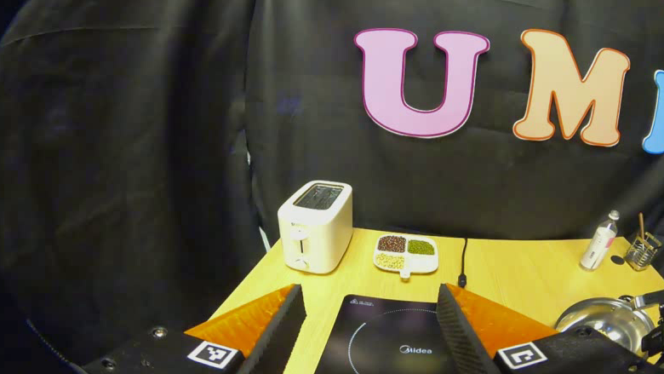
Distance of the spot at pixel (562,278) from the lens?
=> About 0.435 meters from the camera.
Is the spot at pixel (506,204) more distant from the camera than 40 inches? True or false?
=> False.
